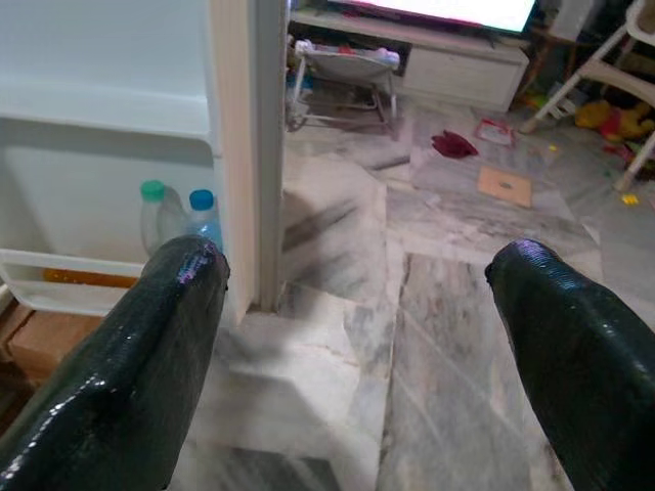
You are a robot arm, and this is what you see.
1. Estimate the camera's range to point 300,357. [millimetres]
about 976 mm
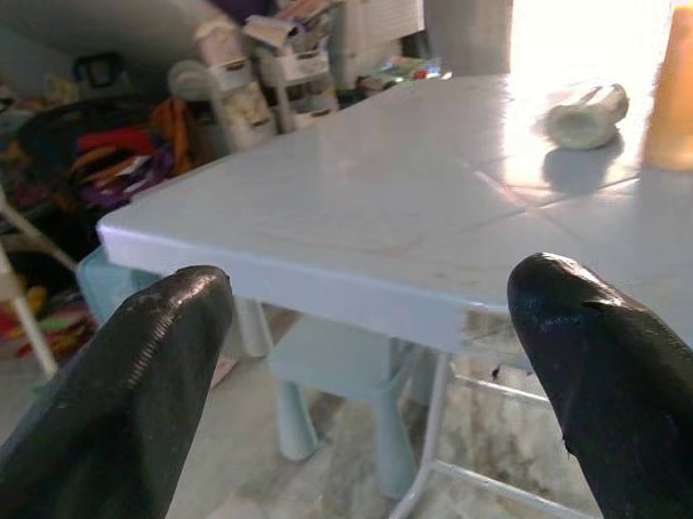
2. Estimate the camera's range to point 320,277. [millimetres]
about 315 mm
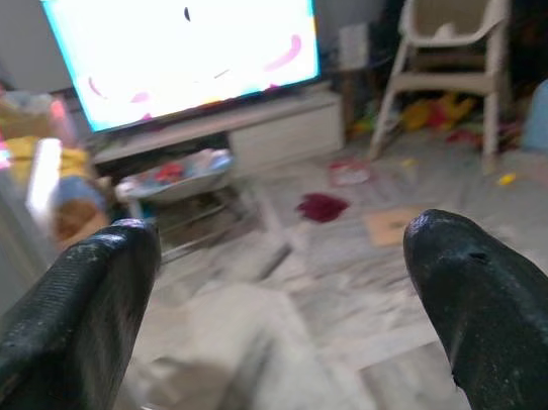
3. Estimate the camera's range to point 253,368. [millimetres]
about 1047 mm
